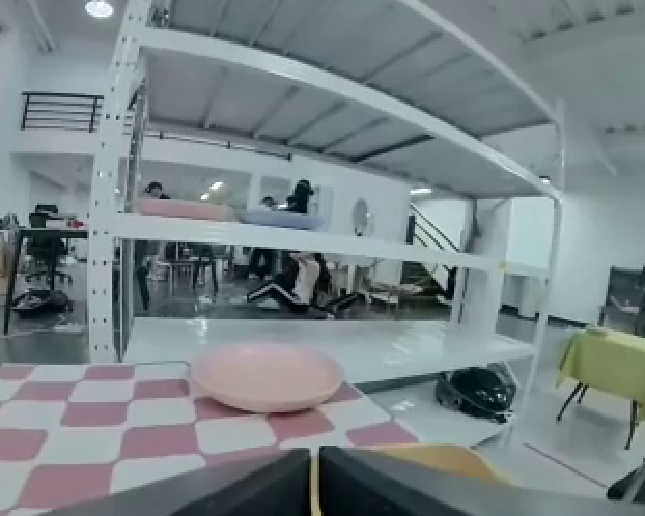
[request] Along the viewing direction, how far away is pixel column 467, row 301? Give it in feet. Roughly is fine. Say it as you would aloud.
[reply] seven feet
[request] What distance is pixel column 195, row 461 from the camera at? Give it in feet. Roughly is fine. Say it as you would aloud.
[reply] one foot
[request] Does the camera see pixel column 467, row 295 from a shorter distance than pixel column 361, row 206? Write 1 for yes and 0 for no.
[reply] 1
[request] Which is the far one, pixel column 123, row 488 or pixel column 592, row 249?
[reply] pixel column 592, row 249
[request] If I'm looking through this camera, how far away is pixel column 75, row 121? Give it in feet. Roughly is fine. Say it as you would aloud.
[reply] fifteen feet
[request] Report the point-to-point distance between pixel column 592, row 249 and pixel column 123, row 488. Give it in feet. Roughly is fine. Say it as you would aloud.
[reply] twenty-one feet
